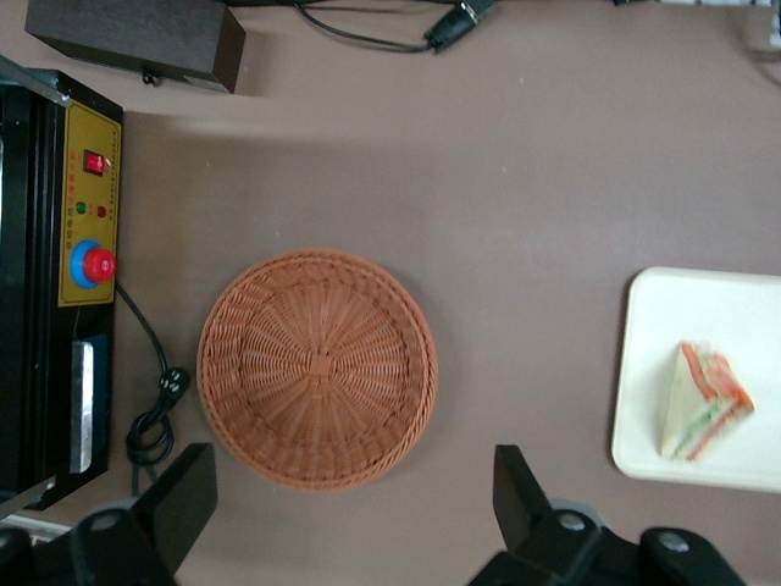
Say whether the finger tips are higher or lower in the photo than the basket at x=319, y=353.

lower

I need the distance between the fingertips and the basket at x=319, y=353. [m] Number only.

0.447

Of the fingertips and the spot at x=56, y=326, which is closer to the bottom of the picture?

the fingertips

